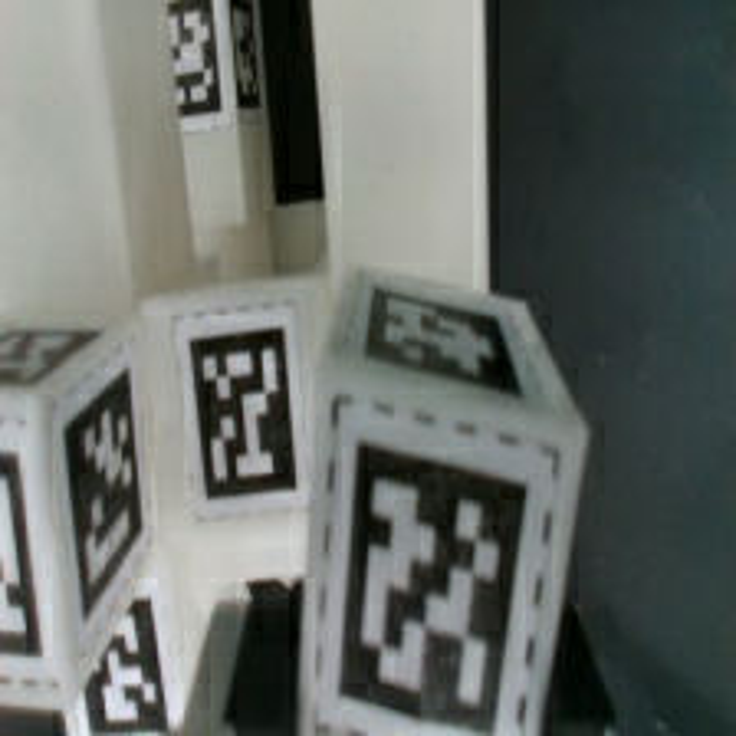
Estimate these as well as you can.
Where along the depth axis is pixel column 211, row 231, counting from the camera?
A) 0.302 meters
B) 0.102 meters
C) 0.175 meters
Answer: C
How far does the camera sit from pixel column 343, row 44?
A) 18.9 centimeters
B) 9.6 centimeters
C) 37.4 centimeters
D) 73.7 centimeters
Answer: B
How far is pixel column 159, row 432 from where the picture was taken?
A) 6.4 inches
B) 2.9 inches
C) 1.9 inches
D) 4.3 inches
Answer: D
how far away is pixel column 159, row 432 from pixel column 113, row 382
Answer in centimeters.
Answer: 1.5 centimeters
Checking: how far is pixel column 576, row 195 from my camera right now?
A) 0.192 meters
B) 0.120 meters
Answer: A
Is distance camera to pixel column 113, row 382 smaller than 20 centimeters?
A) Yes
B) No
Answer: A
